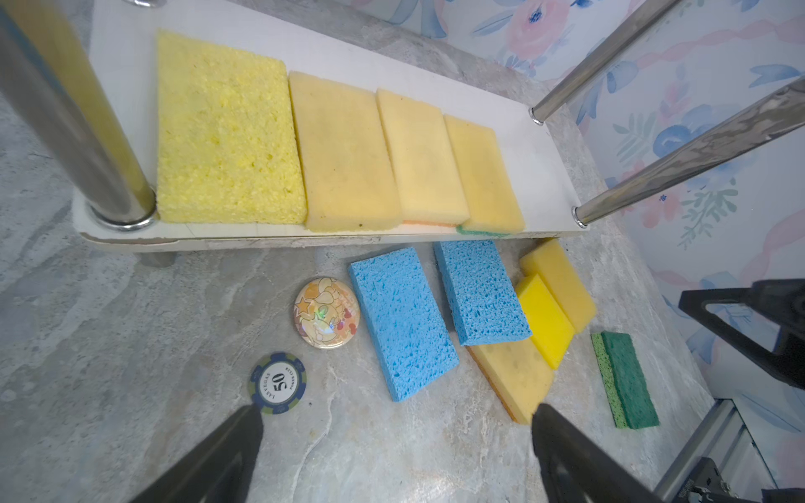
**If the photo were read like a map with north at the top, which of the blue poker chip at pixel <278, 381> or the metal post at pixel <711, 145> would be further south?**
The blue poker chip.

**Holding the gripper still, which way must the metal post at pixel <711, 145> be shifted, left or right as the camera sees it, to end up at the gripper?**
Left.

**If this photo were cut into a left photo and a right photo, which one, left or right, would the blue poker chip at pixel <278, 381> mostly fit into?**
Left.

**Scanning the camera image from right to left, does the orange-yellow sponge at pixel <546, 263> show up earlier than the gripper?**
Yes.

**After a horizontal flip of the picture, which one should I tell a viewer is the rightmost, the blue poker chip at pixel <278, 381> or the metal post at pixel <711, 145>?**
The blue poker chip.

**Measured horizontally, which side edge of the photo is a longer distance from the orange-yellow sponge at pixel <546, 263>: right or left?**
Left.

